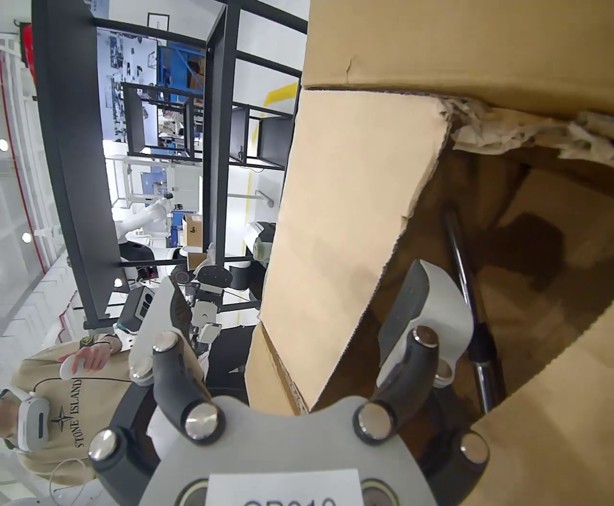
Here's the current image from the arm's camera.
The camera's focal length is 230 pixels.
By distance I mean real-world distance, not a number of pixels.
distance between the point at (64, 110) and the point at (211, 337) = 55.9 centimeters
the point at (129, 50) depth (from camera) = 239.3 centimeters
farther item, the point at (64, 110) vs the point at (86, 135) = The point at (86, 135)
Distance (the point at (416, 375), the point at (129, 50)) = 386.0 centimeters
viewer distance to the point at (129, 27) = 57.4 centimeters
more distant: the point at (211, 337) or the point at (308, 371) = The point at (211, 337)
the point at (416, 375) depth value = 6.1 centimeters
